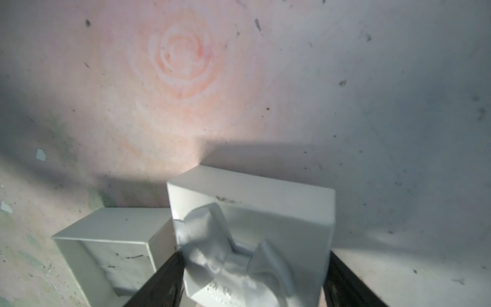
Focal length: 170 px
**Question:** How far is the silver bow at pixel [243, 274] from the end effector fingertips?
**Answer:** 0.8 in.

